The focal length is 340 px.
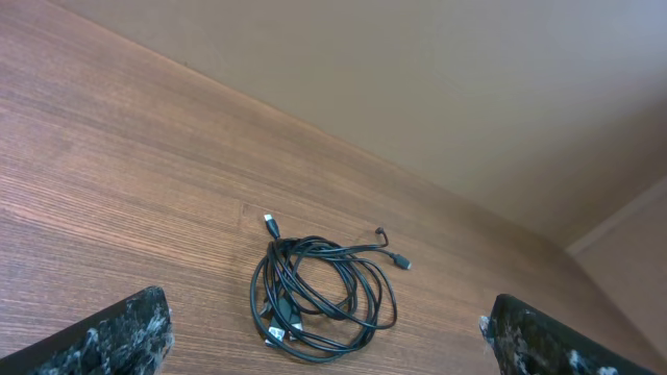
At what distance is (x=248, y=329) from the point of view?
0.260m

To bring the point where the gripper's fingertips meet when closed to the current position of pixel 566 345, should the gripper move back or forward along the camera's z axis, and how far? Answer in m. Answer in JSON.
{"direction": "back", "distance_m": 0.029}

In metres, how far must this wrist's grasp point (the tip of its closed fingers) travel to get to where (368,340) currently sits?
0.231

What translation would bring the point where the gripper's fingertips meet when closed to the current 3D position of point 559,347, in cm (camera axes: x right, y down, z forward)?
(4.7, -0.1, -2.7)

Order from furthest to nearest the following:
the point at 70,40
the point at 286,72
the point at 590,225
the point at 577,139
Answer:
the point at 590,225, the point at 577,139, the point at 286,72, the point at 70,40

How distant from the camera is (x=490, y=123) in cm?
67.5

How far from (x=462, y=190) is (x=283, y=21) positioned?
52.7 centimetres

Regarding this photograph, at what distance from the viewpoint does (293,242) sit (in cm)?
33.7

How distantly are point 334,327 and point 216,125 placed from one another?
0.303 m

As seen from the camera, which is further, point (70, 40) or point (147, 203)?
point (70, 40)

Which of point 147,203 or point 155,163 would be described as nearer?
point 147,203

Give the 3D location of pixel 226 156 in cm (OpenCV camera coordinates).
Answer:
(-13.1, -3.9, 41.5)

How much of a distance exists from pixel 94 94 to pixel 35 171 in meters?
0.142

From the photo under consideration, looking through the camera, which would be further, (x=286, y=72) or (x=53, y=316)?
(x=286, y=72)

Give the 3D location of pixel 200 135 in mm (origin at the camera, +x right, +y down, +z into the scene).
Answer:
(-164, -65, 417)

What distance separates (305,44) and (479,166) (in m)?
0.456

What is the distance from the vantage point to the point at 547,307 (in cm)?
59.3

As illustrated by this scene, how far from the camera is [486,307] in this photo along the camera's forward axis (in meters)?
0.478

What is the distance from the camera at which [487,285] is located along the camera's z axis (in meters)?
0.529

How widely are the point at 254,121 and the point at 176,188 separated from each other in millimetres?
220

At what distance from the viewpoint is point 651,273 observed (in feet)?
2.523

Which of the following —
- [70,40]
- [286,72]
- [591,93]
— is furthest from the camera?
[591,93]

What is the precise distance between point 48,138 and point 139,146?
0.072 meters

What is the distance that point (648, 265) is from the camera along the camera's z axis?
2.557ft

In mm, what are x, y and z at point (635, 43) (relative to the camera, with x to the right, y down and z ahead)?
(544, -262, 604)

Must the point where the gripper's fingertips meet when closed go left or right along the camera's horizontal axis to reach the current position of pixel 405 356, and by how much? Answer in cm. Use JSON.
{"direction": "right", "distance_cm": 7.1}

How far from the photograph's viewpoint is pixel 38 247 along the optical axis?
0.729 ft
